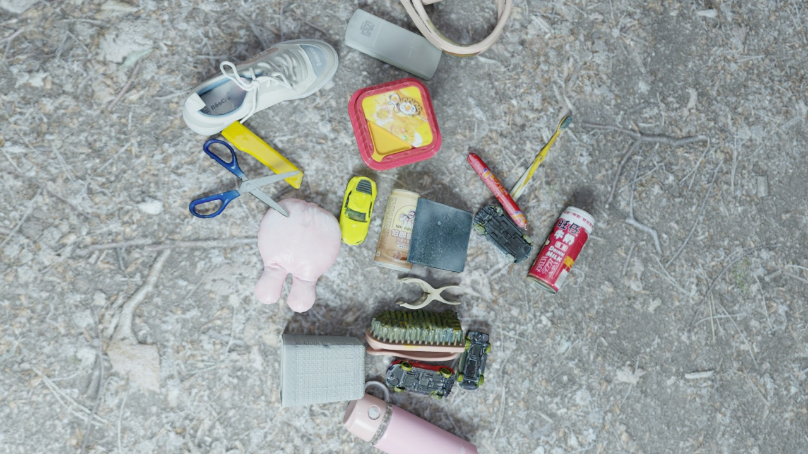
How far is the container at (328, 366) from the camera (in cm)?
82.3
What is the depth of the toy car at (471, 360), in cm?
88.6
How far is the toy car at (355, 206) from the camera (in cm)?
86.7
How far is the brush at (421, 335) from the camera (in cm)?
86.2
